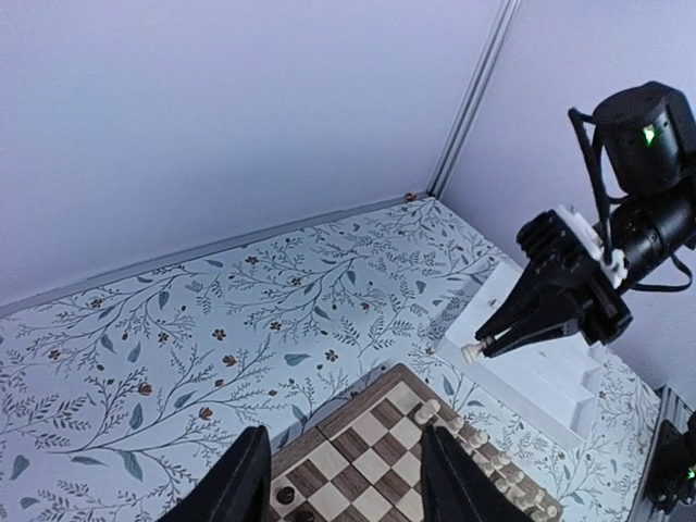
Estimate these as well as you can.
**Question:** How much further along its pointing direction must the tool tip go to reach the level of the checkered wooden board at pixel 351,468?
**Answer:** 14 centimeters.

